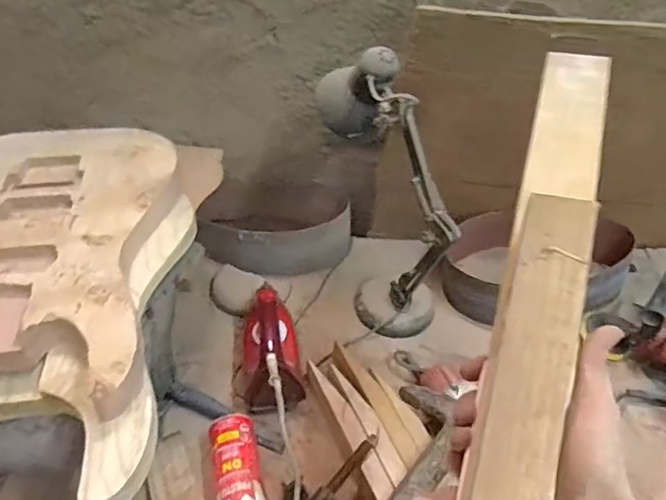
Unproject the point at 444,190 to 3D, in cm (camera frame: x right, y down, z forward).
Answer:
(18.3, -9.8, 88.7)

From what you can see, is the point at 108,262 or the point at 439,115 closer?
the point at 108,262

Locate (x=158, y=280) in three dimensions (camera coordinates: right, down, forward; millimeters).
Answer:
(-208, 36, 644)

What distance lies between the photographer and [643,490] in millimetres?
748

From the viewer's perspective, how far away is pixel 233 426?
0.760 meters

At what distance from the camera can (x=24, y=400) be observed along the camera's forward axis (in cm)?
52.5

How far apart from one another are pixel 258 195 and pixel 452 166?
1.452ft

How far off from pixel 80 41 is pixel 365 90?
540 mm

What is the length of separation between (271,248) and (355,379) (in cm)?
28.9

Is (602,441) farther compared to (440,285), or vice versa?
(440,285)

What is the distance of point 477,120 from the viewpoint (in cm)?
83.2

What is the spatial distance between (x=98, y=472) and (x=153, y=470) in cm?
32.1

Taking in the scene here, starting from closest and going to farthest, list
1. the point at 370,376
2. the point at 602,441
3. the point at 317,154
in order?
1. the point at 602,441
2. the point at 370,376
3. the point at 317,154

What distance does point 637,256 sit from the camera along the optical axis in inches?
42.66

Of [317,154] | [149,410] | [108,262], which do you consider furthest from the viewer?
[317,154]

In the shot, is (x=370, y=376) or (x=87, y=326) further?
(x=370, y=376)

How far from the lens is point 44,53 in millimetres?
971

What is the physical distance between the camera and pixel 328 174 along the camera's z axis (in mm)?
1127

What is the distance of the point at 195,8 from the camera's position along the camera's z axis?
0.905 m

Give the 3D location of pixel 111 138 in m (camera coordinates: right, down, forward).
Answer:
(-0.313, -0.157, 0.763)

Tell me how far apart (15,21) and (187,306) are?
563 mm

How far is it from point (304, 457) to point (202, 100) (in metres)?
0.684

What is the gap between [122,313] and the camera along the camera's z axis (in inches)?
21.28
